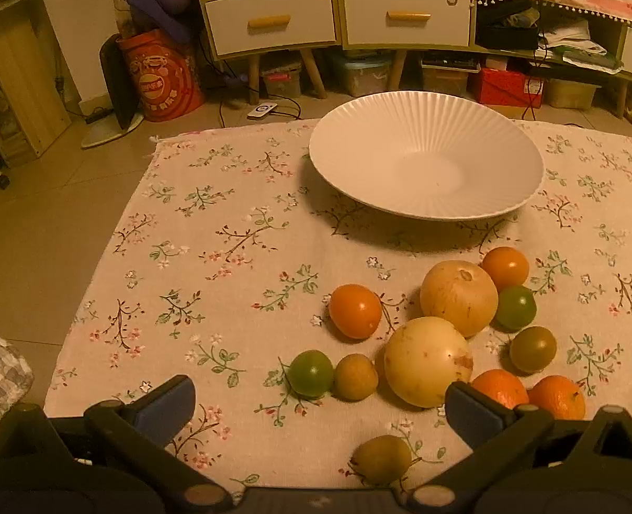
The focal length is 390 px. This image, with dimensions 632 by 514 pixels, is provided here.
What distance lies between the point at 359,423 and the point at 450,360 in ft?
0.213

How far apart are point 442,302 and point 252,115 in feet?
3.585

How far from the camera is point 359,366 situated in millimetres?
213

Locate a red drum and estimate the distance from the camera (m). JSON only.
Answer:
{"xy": [160, 76], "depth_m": 1.150}

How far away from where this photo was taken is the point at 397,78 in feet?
3.725

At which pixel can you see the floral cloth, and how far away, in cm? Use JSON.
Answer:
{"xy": [228, 248], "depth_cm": 31.3}

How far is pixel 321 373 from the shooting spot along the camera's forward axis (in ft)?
0.704

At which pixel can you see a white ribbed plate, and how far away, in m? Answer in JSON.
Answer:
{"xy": [427, 165], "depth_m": 0.362}

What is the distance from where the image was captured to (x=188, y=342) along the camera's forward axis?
0.847ft

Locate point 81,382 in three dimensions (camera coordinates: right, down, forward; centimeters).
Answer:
(-17.5, 8.9, 24.0)

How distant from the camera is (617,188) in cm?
32.4

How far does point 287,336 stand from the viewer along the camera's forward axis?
0.840 feet

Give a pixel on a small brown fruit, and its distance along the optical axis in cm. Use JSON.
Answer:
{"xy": [381, 458], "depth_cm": 18.5}

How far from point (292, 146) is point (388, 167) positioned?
0.372 ft

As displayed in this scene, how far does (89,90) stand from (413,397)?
6.038ft

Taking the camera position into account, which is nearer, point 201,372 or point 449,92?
point 201,372

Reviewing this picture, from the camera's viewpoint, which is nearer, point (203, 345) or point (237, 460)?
point (237, 460)

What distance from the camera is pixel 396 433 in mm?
203

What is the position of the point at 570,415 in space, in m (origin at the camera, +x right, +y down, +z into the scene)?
(0.141, 0.084, 0.168)

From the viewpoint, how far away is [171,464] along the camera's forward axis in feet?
0.216

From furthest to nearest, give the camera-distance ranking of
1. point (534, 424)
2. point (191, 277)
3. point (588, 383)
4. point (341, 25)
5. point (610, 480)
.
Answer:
1. point (341, 25)
2. point (191, 277)
3. point (588, 383)
4. point (534, 424)
5. point (610, 480)
